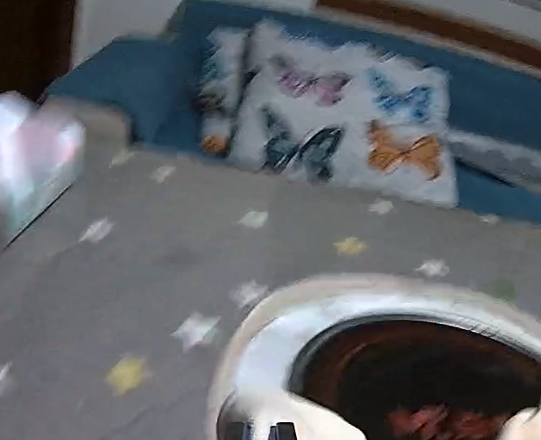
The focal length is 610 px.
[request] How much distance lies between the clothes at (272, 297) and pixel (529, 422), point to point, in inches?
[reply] not in view
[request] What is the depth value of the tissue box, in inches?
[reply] 15.5
